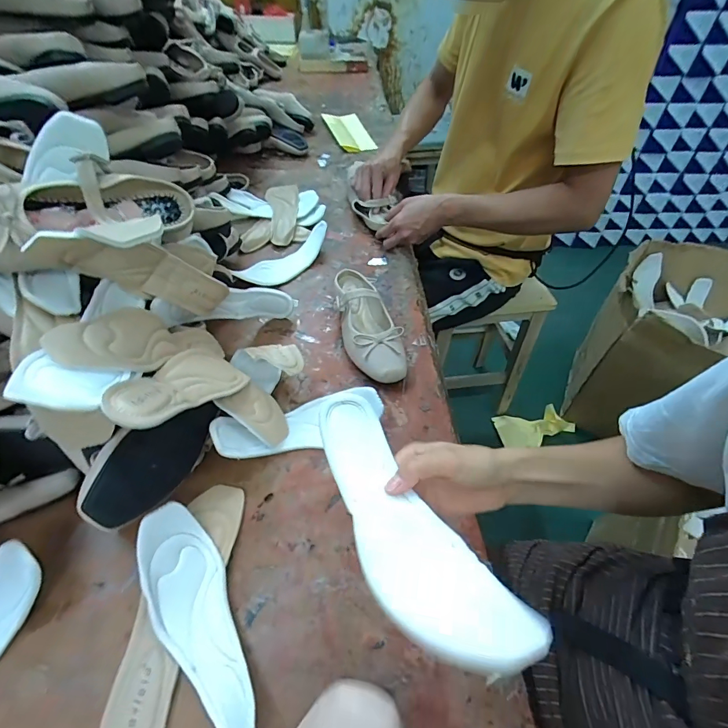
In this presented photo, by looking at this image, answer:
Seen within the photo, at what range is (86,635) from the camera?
37.7 cm

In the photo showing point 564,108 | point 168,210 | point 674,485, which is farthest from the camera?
point 564,108

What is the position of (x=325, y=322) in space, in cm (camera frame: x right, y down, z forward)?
(-6.5, -7.0, 66.2)

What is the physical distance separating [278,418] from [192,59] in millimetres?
818

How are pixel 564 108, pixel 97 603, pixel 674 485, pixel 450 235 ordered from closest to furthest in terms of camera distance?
pixel 674 485 → pixel 97 603 → pixel 564 108 → pixel 450 235

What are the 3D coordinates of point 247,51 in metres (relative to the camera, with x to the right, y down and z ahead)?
(-0.465, -1.246, 1.552)

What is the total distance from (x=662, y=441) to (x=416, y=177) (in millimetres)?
1708

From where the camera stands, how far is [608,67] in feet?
1.669

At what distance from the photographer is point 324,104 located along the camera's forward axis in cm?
140.1

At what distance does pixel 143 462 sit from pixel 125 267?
0.717 ft

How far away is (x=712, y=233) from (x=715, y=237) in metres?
0.046

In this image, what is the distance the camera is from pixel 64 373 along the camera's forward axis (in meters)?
0.337

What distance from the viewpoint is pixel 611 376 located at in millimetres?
1028

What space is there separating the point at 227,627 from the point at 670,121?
2.175 metres

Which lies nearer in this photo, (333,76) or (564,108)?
(564,108)

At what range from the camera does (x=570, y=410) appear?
129.6 cm

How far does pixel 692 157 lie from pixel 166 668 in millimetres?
2399

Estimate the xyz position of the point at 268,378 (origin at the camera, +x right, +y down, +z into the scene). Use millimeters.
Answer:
(-140, 21, 567)

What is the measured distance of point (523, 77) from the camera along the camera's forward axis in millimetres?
605

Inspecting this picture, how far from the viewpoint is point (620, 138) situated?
54.4cm

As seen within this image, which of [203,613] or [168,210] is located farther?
[168,210]

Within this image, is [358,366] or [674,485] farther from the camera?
[358,366]

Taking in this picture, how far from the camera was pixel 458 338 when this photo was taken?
1.360 m
